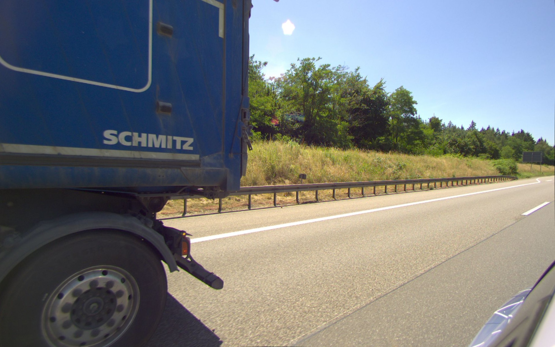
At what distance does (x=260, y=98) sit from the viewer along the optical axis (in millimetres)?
2874

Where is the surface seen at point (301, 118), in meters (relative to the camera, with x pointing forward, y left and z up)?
(36.23, -3.44, 6.33)

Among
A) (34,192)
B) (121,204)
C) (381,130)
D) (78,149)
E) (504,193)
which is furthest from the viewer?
(381,130)

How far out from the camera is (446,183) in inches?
1013

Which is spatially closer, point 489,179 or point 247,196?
point 247,196

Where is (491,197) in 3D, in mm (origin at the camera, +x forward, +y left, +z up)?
(15135, -11478, -1356)

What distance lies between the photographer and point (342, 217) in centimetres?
906

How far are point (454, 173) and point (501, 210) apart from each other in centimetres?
2383

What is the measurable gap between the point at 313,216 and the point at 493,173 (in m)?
42.5

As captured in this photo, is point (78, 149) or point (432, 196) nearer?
point (78, 149)

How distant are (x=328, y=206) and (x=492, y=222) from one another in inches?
208

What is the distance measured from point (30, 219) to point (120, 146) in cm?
92

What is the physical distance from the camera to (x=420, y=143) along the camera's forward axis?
170 feet

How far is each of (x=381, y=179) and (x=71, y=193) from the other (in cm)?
2103

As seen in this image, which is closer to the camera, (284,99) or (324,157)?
(284,99)

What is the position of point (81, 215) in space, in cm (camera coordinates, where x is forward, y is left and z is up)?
(237, 159, -36)

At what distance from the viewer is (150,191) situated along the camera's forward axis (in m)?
2.62

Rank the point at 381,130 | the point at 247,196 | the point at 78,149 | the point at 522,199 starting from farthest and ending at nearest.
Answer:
1. the point at 381,130
2. the point at 522,199
3. the point at 247,196
4. the point at 78,149

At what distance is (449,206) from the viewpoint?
11.5m

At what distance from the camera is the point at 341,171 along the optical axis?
61.1 ft

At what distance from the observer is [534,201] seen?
13049mm

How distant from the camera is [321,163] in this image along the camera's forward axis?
1853 centimetres

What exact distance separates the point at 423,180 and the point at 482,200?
819 centimetres
